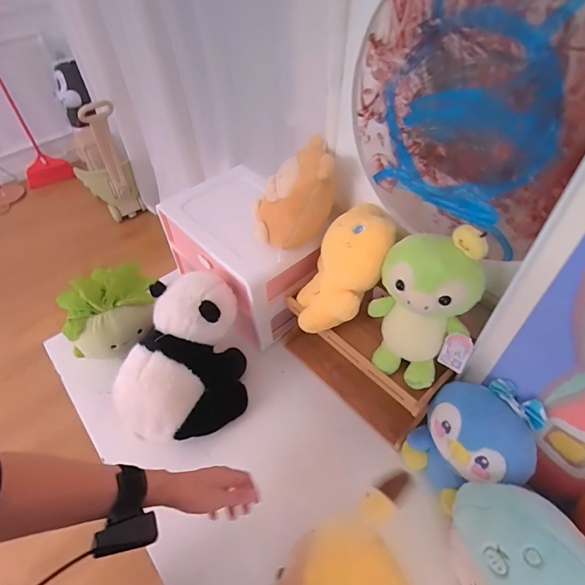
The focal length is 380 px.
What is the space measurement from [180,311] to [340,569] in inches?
18.61

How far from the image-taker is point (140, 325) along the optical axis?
0.80 m

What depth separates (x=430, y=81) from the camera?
20.09 inches

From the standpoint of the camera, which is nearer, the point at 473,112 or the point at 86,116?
the point at 473,112

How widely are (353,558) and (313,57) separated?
5.323ft

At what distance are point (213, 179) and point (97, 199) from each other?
182.3 centimetres

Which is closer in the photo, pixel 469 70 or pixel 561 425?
pixel 469 70

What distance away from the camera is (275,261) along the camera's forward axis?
2.284ft

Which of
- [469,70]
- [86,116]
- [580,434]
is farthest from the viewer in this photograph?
[86,116]

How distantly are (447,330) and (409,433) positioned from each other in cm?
21.8

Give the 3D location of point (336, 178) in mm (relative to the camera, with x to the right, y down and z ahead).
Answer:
(73, -188, 632)

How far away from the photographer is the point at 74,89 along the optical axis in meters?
2.24

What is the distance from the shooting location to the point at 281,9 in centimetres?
120.4

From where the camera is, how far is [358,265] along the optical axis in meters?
0.63

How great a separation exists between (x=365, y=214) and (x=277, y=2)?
3.058ft

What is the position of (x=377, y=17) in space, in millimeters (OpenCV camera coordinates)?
(114, -370, 517)

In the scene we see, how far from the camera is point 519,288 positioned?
0.49 m

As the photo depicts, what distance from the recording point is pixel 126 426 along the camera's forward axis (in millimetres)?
711

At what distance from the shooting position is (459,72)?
477 millimetres

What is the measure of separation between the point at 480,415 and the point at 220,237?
652 millimetres

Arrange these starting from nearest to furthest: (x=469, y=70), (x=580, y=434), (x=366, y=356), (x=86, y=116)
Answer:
(x=469, y=70)
(x=580, y=434)
(x=366, y=356)
(x=86, y=116)

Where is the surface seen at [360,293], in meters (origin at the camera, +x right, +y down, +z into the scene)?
(0.120, 0.002, 0.672)

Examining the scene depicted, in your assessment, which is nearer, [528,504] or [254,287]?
[528,504]
